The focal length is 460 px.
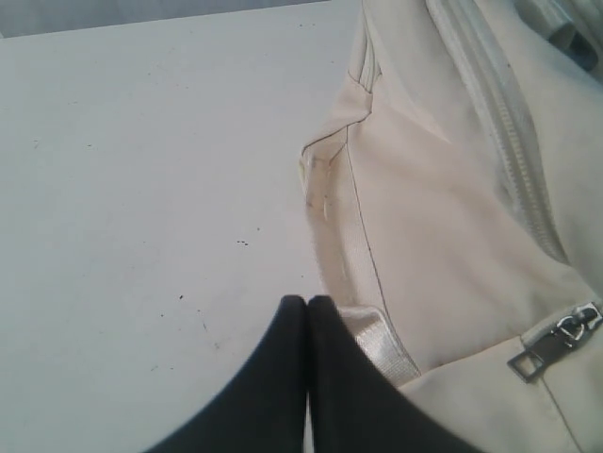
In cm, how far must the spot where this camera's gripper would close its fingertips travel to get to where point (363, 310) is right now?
11.7

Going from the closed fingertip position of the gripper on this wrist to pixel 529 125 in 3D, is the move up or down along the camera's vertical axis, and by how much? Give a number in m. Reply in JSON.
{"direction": "up", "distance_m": 0.055}

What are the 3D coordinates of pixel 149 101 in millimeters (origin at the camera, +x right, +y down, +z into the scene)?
(-156, -108, 483)

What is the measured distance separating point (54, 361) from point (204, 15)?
1.692ft

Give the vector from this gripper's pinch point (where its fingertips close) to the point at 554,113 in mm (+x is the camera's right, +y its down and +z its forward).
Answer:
(67, -57, 8)

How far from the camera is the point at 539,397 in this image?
0.176m

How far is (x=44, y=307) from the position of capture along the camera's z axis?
296 millimetres

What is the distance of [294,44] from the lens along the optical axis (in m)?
0.549

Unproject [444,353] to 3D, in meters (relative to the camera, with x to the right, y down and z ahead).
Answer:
(0.063, 0.065, 0.205)

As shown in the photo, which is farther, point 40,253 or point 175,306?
point 40,253

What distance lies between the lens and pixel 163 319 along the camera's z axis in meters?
0.280

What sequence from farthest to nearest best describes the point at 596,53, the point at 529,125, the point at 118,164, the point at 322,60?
the point at 322,60
the point at 118,164
the point at 596,53
the point at 529,125

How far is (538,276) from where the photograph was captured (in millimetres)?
201

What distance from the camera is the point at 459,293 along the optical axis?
0.713ft

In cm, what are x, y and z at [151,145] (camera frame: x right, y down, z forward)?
(-13.5, -5.4, 42.2)

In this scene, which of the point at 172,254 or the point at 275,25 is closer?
the point at 172,254

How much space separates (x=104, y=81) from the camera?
1.726 ft

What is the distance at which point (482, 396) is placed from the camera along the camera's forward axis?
0.617 ft

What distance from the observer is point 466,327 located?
8.12 inches

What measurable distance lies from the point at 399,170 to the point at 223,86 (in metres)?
0.270

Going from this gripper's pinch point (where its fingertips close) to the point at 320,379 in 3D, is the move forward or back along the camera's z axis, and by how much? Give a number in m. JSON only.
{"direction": "back", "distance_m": 0.040}

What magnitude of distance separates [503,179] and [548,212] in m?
0.015

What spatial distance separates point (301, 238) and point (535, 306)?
15.7cm

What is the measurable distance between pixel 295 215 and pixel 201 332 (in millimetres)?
107

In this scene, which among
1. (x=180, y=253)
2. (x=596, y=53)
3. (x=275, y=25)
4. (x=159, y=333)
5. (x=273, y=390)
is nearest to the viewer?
(x=273, y=390)

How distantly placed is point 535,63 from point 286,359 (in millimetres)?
112

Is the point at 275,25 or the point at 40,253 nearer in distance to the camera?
the point at 40,253
